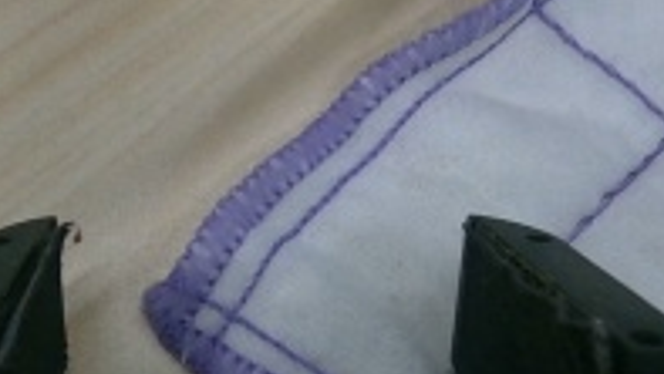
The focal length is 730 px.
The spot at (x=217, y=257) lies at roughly 4.4 in from the camera.
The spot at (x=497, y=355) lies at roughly 3.5 in from the camera.
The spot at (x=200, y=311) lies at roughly 4.3 in from the camera.
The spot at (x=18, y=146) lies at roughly 4.5 in from the camera.
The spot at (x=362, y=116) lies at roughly 5.0 in from the camera.
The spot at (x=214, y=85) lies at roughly 4.9 in from the camera.
